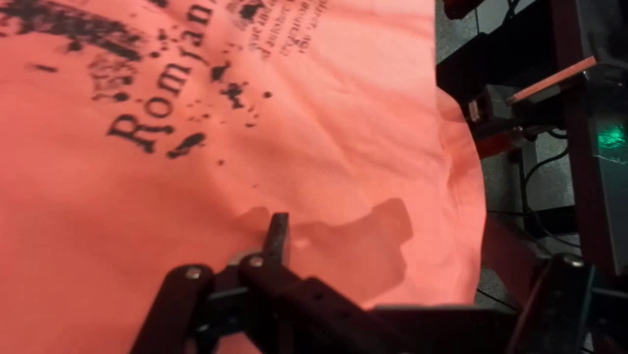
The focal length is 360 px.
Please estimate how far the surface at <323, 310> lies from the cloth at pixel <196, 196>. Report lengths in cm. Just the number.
9.4
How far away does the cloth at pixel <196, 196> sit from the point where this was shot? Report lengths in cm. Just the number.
16.0
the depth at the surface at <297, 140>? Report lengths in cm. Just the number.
18.4
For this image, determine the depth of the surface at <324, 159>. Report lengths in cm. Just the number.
18.7
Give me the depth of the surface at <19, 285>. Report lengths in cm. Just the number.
13.0
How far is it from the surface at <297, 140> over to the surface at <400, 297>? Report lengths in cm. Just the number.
9.7
